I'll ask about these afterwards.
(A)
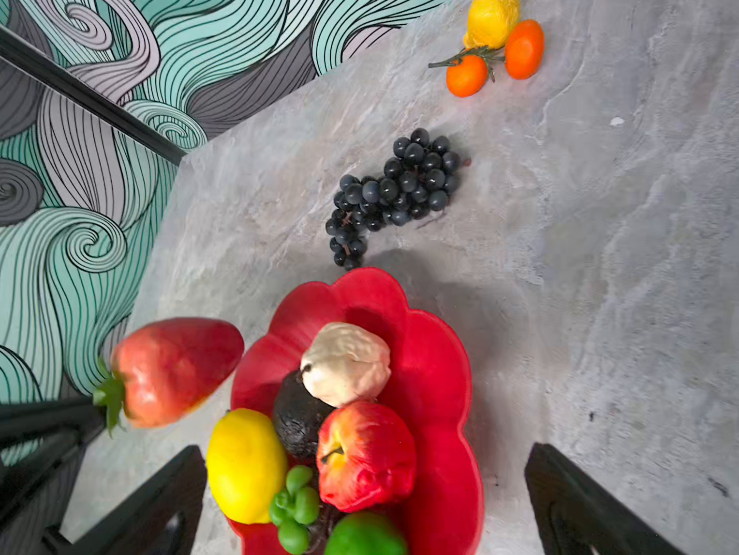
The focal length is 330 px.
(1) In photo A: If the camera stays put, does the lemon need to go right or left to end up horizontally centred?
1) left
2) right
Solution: 2) right
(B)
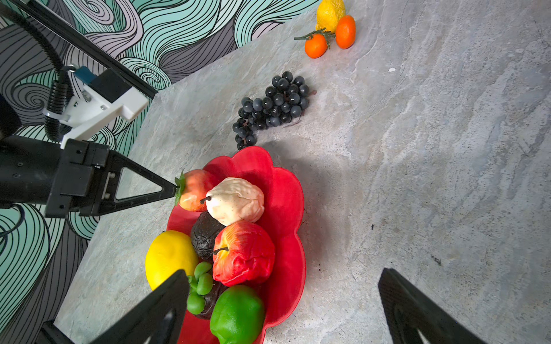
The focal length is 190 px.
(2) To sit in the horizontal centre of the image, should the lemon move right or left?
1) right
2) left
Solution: 1) right
